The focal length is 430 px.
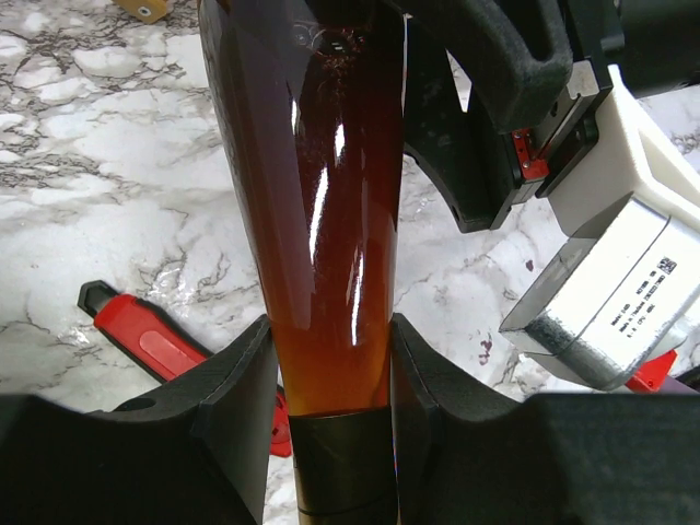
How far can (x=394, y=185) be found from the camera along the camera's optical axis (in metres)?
0.126

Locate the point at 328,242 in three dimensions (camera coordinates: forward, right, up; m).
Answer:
(0.119, -0.007, 0.007)

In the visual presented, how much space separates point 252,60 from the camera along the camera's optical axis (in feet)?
0.364

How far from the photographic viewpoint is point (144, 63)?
295mm

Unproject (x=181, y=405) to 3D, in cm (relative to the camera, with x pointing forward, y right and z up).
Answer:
(7.1, -2.9, -2.3)

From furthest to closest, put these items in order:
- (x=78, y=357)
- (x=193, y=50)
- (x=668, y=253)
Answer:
(x=193, y=50), (x=78, y=357), (x=668, y=253)

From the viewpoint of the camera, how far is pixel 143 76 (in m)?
0.294

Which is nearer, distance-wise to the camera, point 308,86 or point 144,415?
point 144,415

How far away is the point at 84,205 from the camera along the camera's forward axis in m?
0.270

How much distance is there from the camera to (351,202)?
0.390 ft

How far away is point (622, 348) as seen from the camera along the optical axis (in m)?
0.093

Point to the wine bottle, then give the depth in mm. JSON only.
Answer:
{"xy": [329, 219], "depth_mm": 118}

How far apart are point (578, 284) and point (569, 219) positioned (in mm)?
52

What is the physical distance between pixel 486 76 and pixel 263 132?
5.9 cm

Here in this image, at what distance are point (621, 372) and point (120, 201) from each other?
0.941 ft

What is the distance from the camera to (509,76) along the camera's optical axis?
3.22 inches

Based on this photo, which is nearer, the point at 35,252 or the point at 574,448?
the point at 574,448
